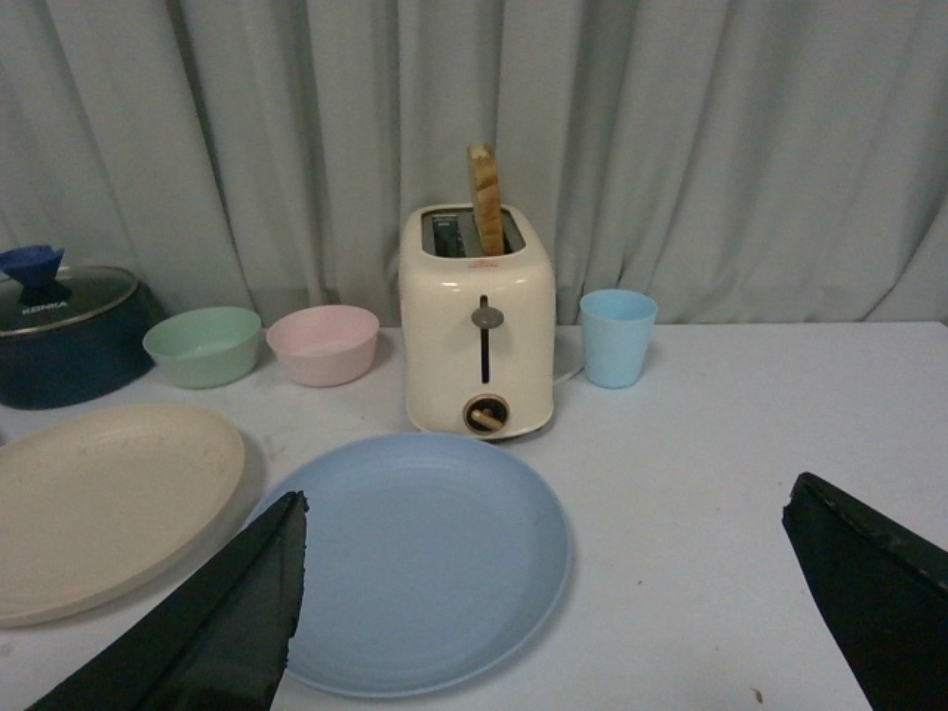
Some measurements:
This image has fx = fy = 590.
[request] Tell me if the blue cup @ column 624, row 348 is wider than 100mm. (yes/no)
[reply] no
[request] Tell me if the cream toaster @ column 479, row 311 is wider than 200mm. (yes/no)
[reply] no
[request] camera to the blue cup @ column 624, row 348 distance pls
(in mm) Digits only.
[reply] 588
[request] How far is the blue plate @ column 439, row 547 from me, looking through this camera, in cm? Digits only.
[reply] 42.6
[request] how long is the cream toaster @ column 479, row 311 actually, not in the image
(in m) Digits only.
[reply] 0.191
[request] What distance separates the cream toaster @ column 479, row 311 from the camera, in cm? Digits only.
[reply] 45.4
